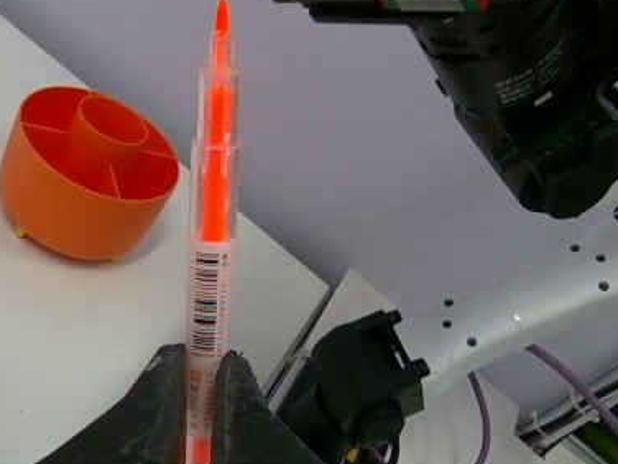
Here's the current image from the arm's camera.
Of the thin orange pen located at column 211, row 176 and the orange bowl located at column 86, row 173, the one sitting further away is the orange bowl.
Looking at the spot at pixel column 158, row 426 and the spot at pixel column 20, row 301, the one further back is the spot at pixel column 20, row 301.
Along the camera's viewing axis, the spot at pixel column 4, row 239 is 53.7 cm out.
